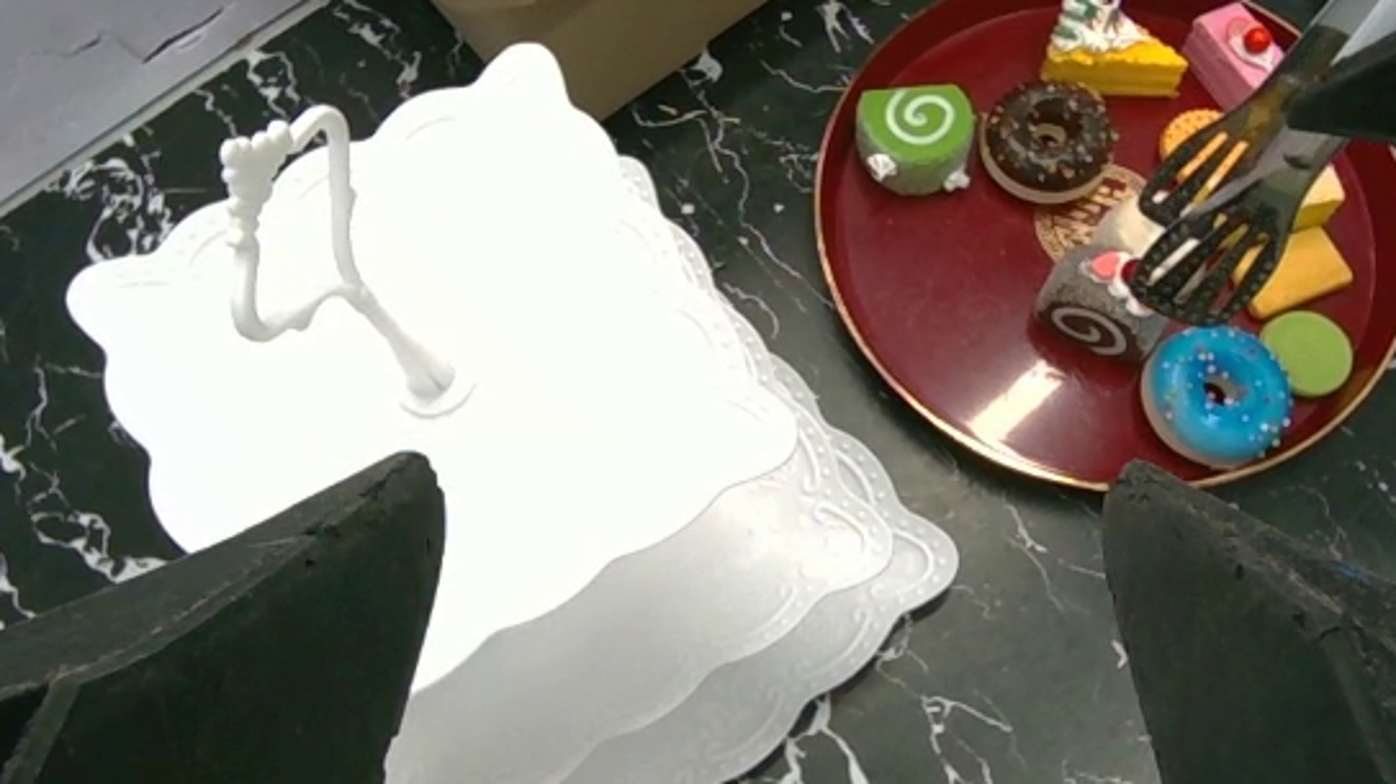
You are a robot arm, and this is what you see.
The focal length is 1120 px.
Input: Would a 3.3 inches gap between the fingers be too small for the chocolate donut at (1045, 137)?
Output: No.
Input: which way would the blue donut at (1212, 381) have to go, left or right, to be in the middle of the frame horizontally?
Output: left
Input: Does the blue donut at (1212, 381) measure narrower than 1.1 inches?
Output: No.
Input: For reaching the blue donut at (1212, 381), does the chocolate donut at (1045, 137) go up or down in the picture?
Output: down
